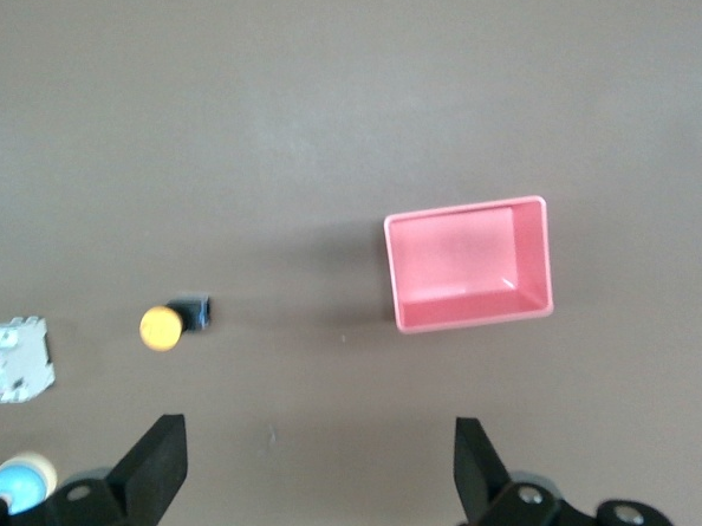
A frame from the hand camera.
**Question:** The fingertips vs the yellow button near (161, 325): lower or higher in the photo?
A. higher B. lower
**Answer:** B

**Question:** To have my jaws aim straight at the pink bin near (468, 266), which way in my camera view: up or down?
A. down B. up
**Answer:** B

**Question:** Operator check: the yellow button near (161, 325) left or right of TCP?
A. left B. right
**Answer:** A

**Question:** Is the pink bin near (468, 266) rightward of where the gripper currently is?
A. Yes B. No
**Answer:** A

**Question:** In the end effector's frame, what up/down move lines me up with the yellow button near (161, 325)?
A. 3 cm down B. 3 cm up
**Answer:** A

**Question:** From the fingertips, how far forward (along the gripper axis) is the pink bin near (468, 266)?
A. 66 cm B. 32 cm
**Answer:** B

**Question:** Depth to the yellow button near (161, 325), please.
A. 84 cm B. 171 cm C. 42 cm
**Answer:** C

